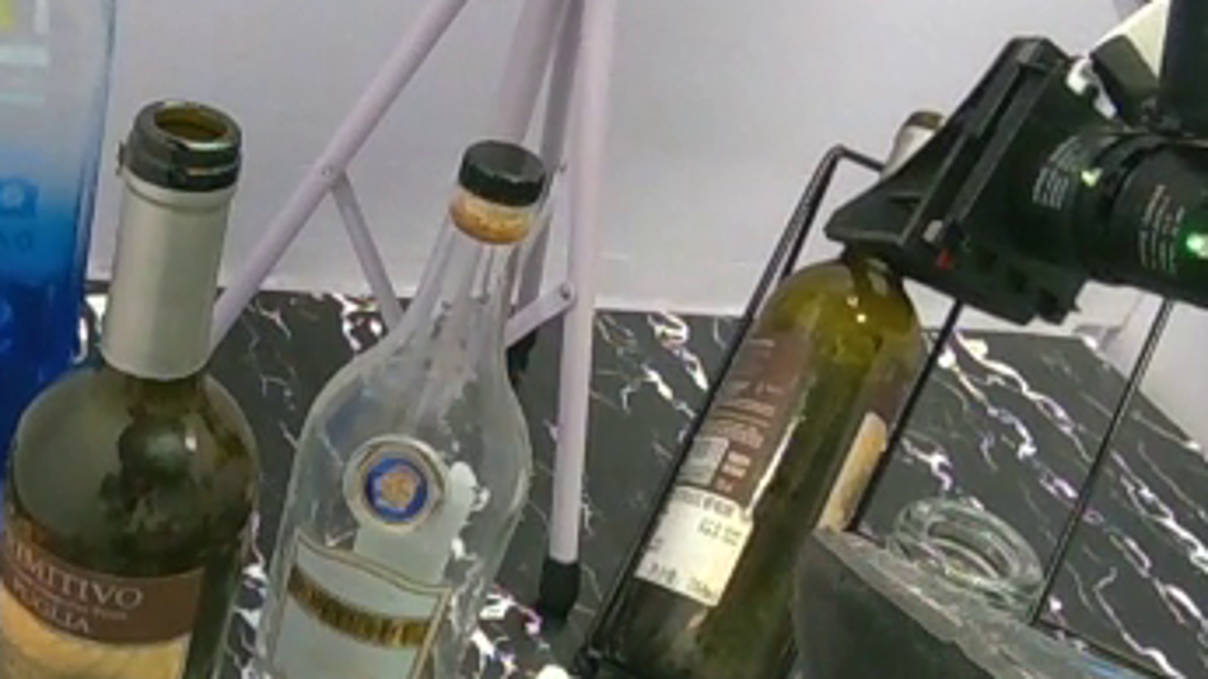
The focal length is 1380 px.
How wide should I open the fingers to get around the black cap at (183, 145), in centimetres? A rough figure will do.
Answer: Around 3 cm, I'd say.
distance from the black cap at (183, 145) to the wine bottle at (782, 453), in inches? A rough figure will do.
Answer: ~13 in
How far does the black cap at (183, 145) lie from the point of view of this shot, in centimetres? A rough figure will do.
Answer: About 33 cm from the camera.
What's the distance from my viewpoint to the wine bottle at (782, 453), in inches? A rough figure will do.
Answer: I'd say 23 in.
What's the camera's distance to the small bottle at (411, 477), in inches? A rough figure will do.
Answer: Estimated at 19 in.
